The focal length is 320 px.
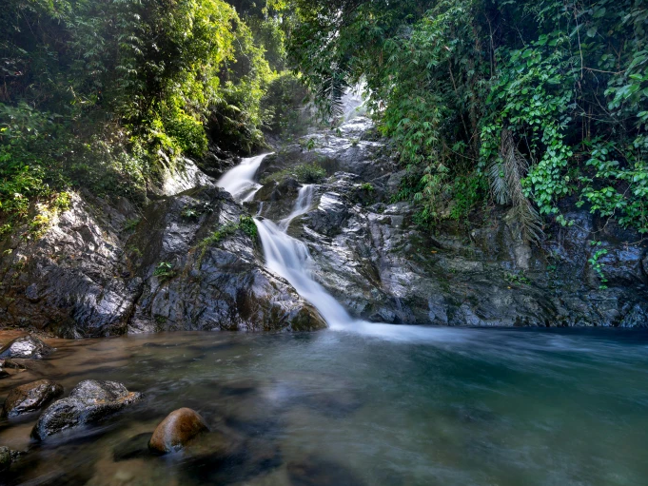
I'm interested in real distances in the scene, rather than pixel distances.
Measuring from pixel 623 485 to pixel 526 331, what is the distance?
4691mm

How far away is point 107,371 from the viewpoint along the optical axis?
4.16 m

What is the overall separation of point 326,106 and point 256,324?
5.48 m

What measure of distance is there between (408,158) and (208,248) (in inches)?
255

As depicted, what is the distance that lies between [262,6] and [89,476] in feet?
73.5

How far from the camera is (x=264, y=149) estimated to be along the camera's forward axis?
18.2 metres

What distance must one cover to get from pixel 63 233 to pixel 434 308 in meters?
7.96

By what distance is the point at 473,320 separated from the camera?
677cm

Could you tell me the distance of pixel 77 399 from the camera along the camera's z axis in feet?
9.70

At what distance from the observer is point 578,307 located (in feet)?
21.6

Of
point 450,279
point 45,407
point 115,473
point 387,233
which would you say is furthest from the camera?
point 387,233

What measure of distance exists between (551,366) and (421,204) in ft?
20.4

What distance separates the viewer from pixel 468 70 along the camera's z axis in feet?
25.5

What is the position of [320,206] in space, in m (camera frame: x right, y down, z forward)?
(-0.11, -1.16, 10.25)

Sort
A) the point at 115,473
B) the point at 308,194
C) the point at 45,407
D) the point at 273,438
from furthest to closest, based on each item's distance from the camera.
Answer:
the point at 308,194 > the point at 45,407 > the point at 273,438 > the point at 115,473

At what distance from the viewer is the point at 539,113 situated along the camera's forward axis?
6.65 m

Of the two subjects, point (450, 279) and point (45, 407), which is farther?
point (450, 279)

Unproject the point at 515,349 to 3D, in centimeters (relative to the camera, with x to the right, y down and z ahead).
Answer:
(317, 176, 521)

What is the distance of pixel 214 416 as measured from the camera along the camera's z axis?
304cm

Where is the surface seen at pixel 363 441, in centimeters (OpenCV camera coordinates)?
(32, 161, 258)

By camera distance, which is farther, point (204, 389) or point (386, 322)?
point (386, 322)

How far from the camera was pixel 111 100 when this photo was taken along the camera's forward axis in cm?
830

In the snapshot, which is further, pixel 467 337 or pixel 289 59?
pixel 289 59
